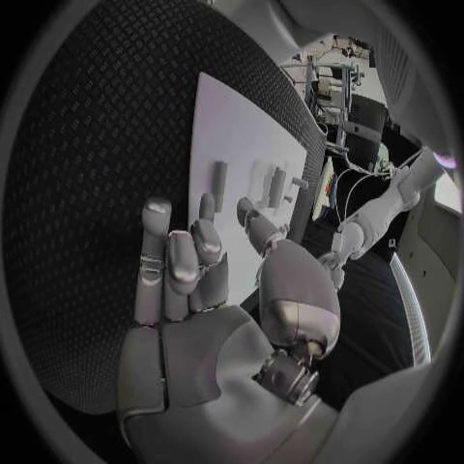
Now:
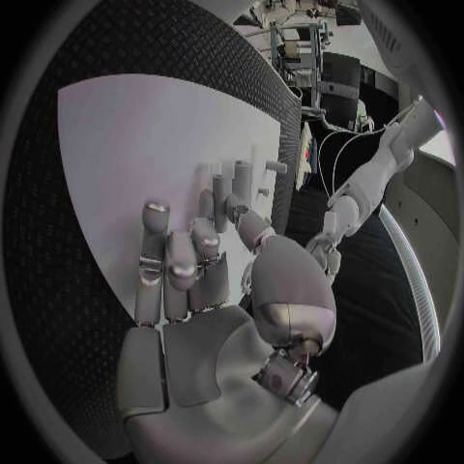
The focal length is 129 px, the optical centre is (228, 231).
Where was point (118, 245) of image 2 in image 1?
[203, 182]
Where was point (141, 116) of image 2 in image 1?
[234, 116]
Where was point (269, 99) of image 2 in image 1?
[300, 130]
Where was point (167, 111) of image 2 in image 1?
[246, 120]
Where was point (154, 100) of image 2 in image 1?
[241, 110]
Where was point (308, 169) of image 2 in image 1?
[326, 203]
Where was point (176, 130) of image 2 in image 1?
[248, 133]
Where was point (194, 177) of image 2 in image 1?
[251, 166]
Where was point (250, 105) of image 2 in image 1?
[288, 132]
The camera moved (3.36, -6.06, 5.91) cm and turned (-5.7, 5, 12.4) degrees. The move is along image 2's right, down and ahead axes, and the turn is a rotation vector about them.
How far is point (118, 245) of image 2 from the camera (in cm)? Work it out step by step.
Same point in image 1: (203, 182)
Lens distortion: too large to triangulate
Estimated depth: about 8.0 cm
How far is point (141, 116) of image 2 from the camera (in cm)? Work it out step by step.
Same point in image 1: (234, 116)
Lens distortion: too large to triangulate
Estimated depth: about 6.9 cm
